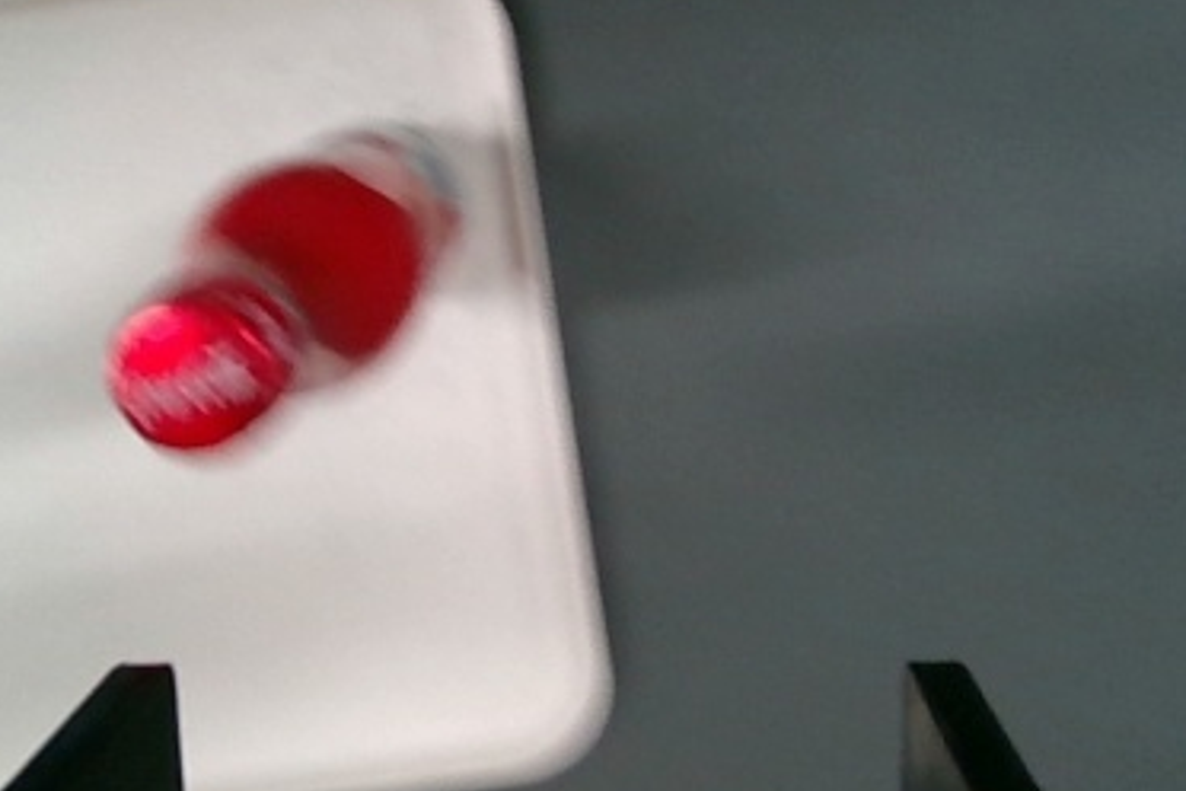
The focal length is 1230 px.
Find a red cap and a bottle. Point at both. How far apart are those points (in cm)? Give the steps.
Red cap: at (202, 358), depth ≈ 22.3 cm
Bottle: at (310, 263), depth ≈ 25.3 cm
Offset in the image plane ≈ 2.2 cm
Depth offset = 25.3 − 22.3 = 3.0 cm
Straight-line distance = √(offset in the image plane² + depth offset²) = √(2.2² + 3.0²) = 3.7 cm
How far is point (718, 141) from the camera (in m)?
0.37
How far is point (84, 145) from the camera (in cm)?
35.9
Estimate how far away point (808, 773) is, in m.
0.41
